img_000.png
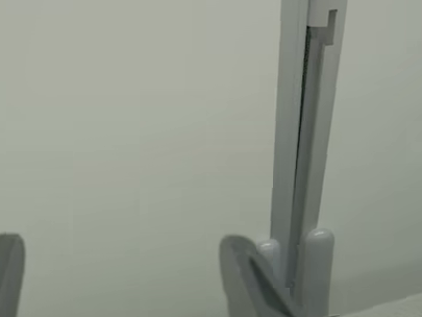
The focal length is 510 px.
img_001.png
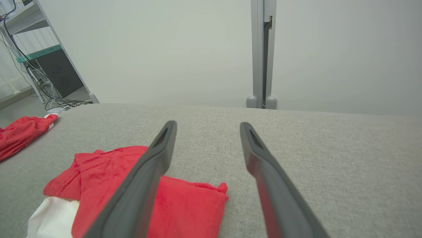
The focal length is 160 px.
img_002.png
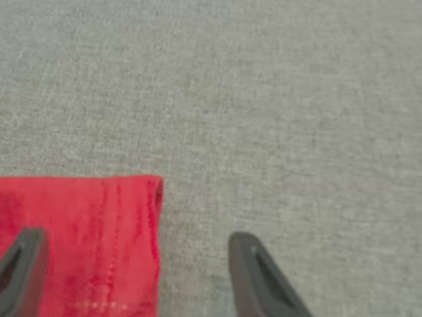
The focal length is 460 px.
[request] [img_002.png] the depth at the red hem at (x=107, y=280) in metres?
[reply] 0.111
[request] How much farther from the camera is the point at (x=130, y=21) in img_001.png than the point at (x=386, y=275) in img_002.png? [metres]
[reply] 0.473
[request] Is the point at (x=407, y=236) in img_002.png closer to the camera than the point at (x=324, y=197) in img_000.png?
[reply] yes
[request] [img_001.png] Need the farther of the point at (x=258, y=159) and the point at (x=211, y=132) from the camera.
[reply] point at (x=211, y=132)
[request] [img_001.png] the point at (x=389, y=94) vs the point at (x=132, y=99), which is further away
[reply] point at (x=132, y=99)
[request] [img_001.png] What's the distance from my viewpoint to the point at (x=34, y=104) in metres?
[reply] 1.794
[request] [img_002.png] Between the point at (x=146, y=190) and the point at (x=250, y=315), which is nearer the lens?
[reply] point at (x=250, y=315)
